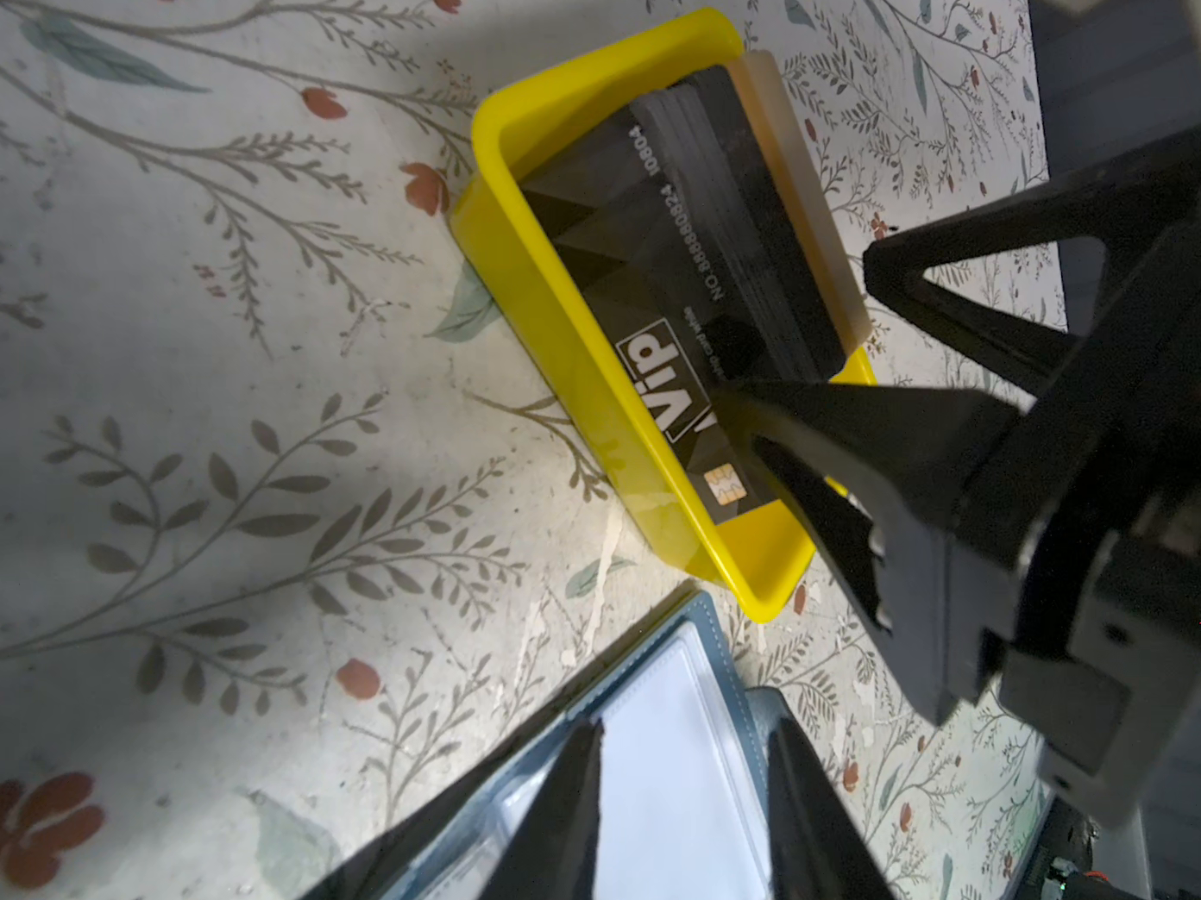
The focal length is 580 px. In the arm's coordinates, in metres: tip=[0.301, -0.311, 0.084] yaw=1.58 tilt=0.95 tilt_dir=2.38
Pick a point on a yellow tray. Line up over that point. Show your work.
Yellow tray: at (587, 366)
Spot straight below the gripper: (491, 675)
Offset right in the image ≈ 0.004 m
Offset up in the image ≈ 0.067 m
Image right, in the arm's axes = (cos(yaw), sin(yaw)) = (cos(1.58), sin(1.58)) = (-0.009, 1.000)
Image up, in the arm's axes = (-sin(yaw), cos(yaw)) = (-1.000, -0.009)
Move = offset right · image right + offset up · image up = 0.004 · (-0.009, 1.000) + 0.067 · (-1.000, -0.009) = (-0.067, 0.003) m
Goal = tip + move = (0.301, -0.311) + (-0.067, 0.003) = (0.234, -0.308) m
Length of the move = √((-0.067)² + 0.003²) = 0.067 m
Lined up before the move (within 0.02 m)? 0.067 ≥ 0.02, so no
